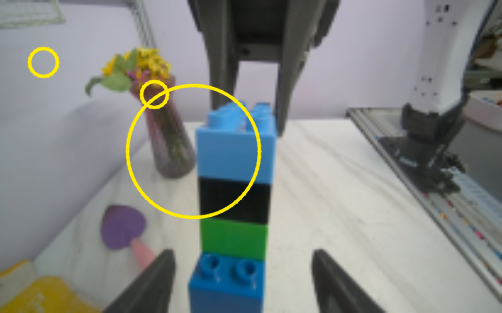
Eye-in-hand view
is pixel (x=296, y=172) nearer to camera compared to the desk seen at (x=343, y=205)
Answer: no
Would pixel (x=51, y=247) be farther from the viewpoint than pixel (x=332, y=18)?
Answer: yes
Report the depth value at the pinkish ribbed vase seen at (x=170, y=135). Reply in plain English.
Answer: Its depth is about 425 mm.
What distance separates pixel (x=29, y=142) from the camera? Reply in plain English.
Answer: Its depth is about 330 mm.
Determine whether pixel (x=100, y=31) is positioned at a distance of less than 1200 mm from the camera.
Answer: yes
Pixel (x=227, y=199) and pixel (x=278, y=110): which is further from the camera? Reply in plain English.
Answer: Pixel (x=278, y=110) is deeper.
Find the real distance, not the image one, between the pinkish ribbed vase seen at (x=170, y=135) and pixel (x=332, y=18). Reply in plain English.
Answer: I get 386 mm.
